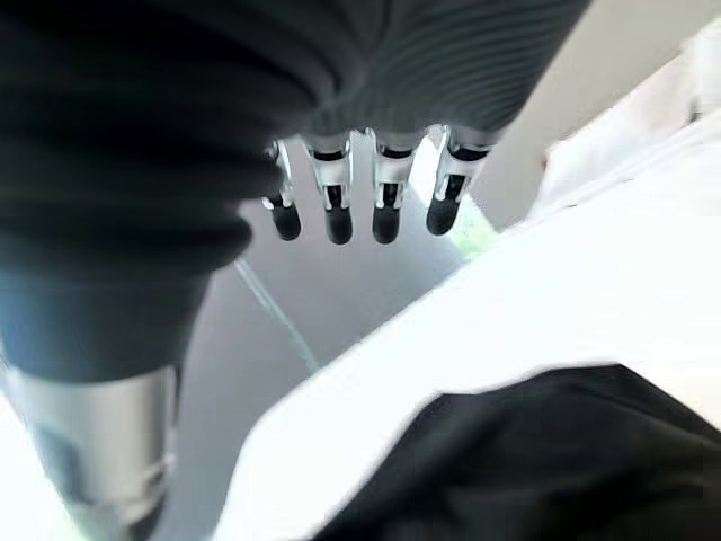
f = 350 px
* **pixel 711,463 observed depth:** 159mm
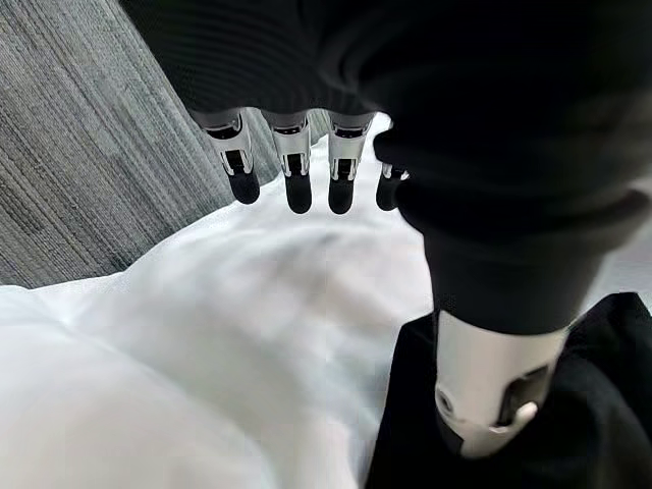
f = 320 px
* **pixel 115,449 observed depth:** 127mm
